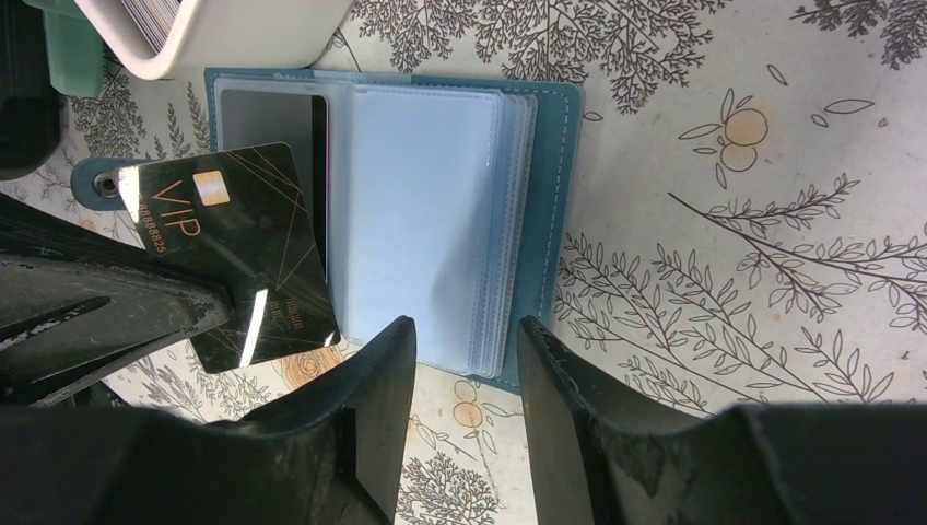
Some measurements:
**Would pulling the black VIP-printed plastic card near (236, 258) to the right bring it closer to the centre of the photo?
A: no
B: yes**
B

**Which side of the frame, right or left, holds the black VIP-printed plastic card near (236, 258)?
A: right
B: left**
B

